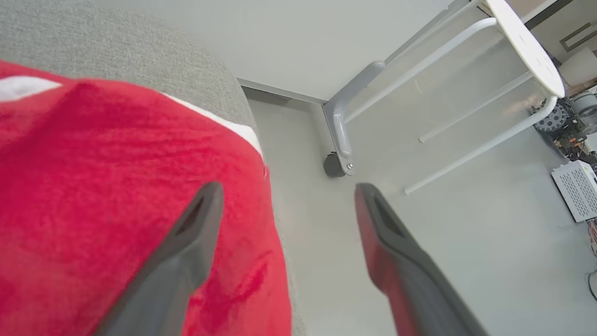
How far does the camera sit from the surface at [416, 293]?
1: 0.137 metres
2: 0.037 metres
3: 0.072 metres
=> 3
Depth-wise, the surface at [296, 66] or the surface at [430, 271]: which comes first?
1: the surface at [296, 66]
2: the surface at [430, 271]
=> 2
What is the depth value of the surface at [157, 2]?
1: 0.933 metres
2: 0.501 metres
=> 2
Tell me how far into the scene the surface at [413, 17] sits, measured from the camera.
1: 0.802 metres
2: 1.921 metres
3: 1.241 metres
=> 1
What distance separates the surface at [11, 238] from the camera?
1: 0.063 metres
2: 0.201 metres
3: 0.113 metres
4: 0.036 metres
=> 3
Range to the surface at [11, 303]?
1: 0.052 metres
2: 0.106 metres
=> 2
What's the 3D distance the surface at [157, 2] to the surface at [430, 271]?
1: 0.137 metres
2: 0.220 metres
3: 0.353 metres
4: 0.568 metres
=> 4
